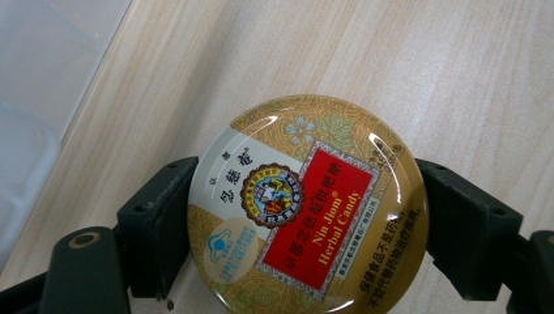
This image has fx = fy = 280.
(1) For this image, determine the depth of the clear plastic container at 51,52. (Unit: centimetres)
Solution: 11.0 cm.
